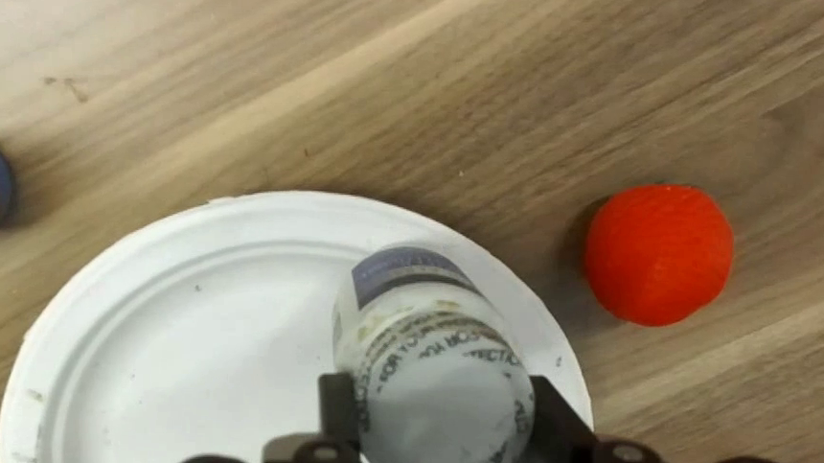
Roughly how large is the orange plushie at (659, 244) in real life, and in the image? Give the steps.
Physical size ≈ 4.3 cm
Edges: (659, 184), (659, 325)
Size in the image = 325 - 184 = 141 px
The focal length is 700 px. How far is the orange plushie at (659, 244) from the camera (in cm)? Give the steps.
Distance = focal length × physical size / size in the image = 700 × 4.3 / 141 = 21.3 cm
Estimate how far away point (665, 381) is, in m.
0.270
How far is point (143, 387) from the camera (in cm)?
26.5
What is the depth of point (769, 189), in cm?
24.2
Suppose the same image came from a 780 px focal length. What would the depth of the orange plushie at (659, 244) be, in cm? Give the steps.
Distance = focal length × physical size / size in the image = 780 × 4.3 / 141 = 23.8 cm
